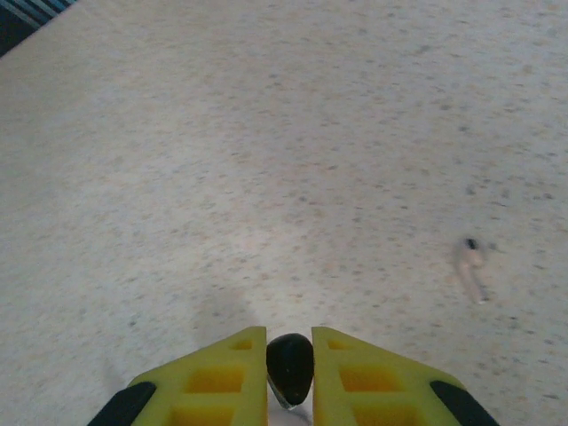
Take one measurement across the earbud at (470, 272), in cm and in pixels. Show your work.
Actual size ≈ 3.2 cm
Edges: (467, 238), (473, 301)
Apparent size = sqrt((473 - 467)^2 + (301 - 238)^2) = 63 px
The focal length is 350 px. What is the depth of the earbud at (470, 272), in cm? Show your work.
Depth = focal length * actual size / apparent size = 350 * 3.2 / 63 = 17.8 cm
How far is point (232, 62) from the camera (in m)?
0.29
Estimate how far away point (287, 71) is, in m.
0.26
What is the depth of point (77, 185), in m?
0.35
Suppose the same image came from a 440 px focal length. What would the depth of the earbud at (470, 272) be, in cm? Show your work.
Depth = focal length * actual size / apparent size = 440 * 3.2 / 63 = 22.3 cm
